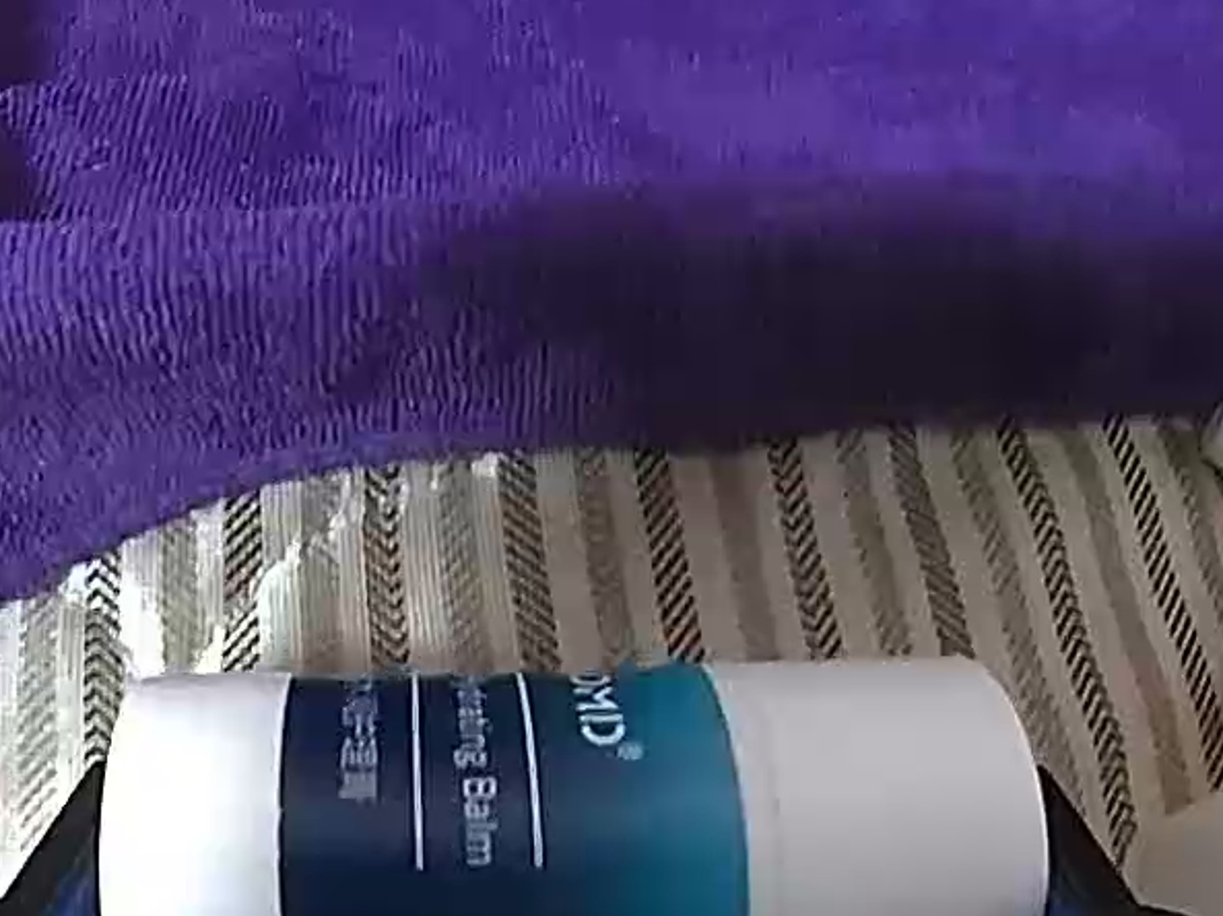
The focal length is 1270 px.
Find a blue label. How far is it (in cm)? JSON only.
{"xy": [510, 871], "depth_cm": 9.0}
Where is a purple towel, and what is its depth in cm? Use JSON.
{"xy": [190, 124], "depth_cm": 15.2}
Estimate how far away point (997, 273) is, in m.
0.130
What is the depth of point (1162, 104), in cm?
18.7
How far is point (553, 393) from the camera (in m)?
0.134
